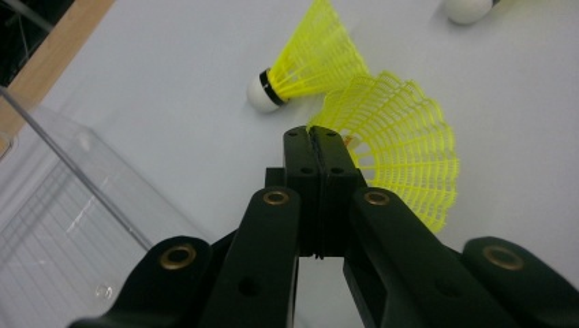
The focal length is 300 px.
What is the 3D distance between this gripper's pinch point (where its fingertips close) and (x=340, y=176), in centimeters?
2.8

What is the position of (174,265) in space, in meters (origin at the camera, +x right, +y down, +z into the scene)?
(-0.023, 0.020, 0.058)

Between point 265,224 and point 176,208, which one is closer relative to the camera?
point 265,224

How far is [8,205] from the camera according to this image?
259mm

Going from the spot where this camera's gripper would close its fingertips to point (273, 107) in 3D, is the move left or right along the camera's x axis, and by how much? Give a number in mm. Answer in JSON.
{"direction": "left", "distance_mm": 21}

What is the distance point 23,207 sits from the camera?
254 millimetres

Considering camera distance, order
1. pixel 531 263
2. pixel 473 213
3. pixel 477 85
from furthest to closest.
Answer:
1. pixel 477 85
2. pixel 473 213
3. pixel 531 263

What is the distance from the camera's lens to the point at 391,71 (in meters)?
0.21

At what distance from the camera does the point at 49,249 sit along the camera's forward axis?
0.23 meters

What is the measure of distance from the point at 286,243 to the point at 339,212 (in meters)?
0.03

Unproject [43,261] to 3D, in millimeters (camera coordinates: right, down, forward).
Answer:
(-195, 77, 232)

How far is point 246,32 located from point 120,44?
0.13m

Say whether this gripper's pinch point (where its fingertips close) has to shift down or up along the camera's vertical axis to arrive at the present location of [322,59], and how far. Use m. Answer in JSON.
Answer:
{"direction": "up", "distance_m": 0.062}

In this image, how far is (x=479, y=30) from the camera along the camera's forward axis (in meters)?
0.20

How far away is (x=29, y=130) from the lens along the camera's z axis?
0.922ft

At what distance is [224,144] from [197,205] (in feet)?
0.16

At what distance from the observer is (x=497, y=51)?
191mm

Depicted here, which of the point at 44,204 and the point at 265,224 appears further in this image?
the point at 44,204

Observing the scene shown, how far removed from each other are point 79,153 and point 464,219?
29.7cm

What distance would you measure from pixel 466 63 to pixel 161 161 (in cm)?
22.9

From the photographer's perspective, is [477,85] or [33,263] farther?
[33,263]

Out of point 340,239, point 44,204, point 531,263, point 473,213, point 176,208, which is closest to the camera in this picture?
point 531,263

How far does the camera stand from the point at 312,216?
0.294 ft

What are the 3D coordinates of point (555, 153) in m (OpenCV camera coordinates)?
(0.150, -0.006, 0.166)

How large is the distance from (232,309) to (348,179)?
0.05 m

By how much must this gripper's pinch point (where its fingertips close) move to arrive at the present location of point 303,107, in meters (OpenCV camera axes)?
(0.000, -0.043, 0.103)

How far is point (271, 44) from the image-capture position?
239 mm
